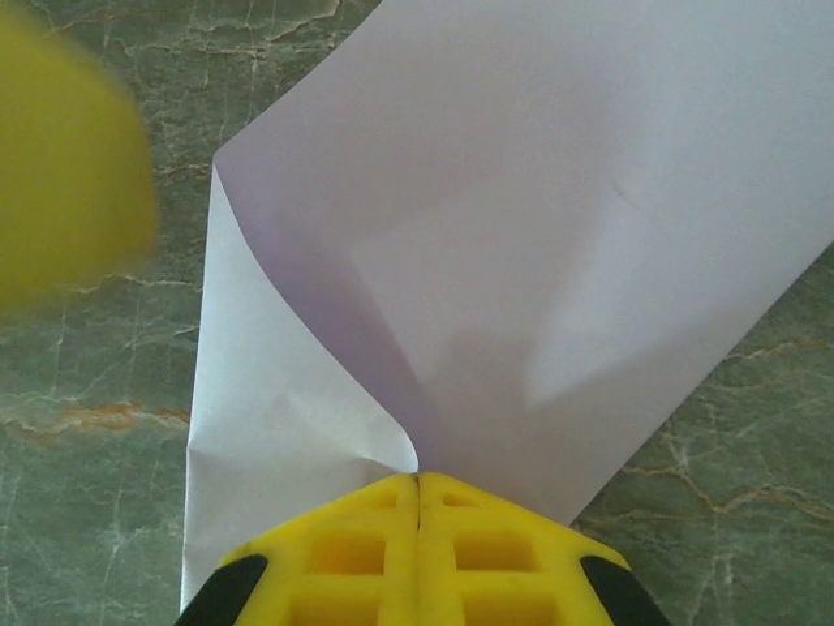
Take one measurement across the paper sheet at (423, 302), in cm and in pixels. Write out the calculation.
Physical span ≈ 11.1 cm
Edge pixels: (203, 302), (773, 302)
Span in pixels = 773 - 203 = 570 px
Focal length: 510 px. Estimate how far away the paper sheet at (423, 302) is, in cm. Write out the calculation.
Depth = focal length · physical span / span in pixels = 510 · 11.1 / 570 = 9.9 cm
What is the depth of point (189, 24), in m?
0.121
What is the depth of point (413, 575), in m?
0.060
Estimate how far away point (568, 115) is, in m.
0.101
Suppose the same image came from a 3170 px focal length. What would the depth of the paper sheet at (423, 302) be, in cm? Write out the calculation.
Depth = focal length · physical span / span in pixels = 3170 · 11.1 / 570 = 61.7 cm
